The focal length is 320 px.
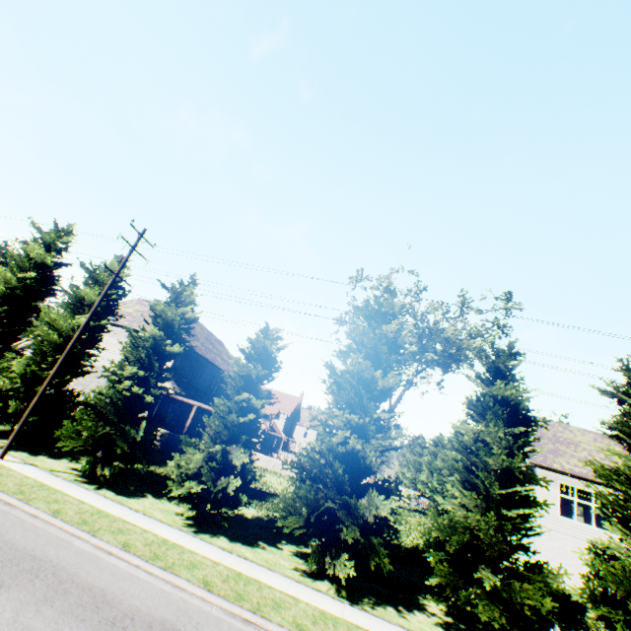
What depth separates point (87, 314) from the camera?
17812 millimetres

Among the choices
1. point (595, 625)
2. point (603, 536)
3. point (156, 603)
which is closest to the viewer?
point (156, 603)

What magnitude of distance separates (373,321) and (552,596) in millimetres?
15370

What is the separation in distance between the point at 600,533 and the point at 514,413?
545 inches

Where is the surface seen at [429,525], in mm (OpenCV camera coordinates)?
(8843, 16270, 24500)

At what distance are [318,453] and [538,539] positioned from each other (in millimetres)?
16141

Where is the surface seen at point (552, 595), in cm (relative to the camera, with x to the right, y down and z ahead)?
(1103, 1304, 1467)

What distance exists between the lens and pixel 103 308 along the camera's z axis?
1900cm

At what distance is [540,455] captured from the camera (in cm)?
2105

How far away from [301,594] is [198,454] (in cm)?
590

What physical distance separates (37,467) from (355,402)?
13532 mm

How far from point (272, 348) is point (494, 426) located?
9809mm

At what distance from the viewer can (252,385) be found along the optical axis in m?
15.2

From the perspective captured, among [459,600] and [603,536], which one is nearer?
[459,600]

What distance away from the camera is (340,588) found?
1063cm

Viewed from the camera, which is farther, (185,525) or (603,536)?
(603,536)

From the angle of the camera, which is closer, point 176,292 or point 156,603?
point 156,603

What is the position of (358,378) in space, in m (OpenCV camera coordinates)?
(1.88, 2.74, 13.80)

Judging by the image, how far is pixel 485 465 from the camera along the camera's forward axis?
12.1 m

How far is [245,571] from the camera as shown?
32.6ft

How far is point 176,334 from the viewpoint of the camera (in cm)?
1673

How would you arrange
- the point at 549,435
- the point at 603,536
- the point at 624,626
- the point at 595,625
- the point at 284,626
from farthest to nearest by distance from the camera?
the point at 549,435 → the point at 603,536 → the point at 595,625 → the point at 624,626 → the point at 284,626

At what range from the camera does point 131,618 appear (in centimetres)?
640
